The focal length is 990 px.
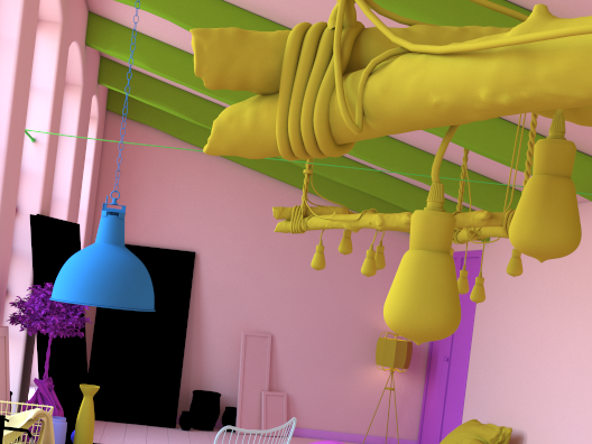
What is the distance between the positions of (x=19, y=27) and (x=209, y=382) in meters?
7.82

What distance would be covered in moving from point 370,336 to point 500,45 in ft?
39.0

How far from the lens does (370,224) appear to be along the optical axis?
6466mm

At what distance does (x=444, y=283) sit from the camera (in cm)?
129

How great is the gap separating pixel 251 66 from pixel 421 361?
11802 millimetres

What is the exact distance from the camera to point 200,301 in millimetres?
12589

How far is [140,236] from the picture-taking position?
1253 cm

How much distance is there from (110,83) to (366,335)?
4.67 meters

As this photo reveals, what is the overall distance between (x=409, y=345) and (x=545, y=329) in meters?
3.35

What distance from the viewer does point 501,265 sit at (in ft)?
35.1

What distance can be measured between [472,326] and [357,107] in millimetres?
10279

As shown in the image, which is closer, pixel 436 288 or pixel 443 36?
pixel 436 288

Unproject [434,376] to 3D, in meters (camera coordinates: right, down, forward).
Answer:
(1.75, 1.96, 12.62)

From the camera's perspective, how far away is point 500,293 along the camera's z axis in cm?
1062

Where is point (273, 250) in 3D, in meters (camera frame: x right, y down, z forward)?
(-0.30, 0.37, 12.75)

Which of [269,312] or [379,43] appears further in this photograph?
[269,312]

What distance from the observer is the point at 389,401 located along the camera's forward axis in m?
12.6

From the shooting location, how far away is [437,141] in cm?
873

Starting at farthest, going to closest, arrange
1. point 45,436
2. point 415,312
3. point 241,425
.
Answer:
1. point 241,425
2. point 45,436
3. point 415,312

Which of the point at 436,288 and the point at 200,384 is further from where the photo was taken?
the point at 200,384

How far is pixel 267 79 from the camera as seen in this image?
1451 mm

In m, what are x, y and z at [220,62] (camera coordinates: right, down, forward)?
(-0.11, -0.23, 1.44)

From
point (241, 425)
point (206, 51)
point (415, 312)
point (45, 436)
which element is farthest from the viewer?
point (241, 425)
